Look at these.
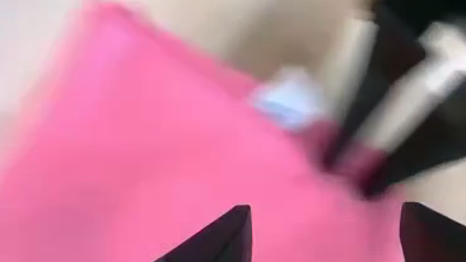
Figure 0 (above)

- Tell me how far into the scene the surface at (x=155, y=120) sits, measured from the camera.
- 0.166 m
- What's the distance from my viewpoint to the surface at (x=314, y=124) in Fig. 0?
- 0.191 m
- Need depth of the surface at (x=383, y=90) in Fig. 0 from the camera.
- 0.156 m
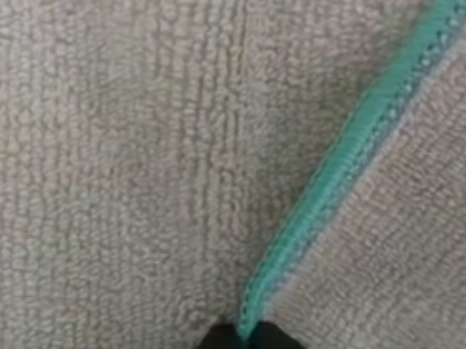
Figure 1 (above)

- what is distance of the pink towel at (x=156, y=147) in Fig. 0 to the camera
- 0.164 m
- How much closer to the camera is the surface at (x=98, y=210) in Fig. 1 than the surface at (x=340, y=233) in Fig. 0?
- 0.078 m
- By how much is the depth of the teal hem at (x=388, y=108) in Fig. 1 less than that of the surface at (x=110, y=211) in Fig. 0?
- 0.040 m
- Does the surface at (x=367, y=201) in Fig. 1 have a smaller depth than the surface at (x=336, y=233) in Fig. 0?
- yes
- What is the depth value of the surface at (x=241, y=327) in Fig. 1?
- 0.103 m
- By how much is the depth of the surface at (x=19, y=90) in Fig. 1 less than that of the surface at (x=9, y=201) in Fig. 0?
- 0.041 m
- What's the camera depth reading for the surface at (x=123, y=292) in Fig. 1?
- 0.104 m
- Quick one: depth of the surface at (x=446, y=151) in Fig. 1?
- 0.113 m
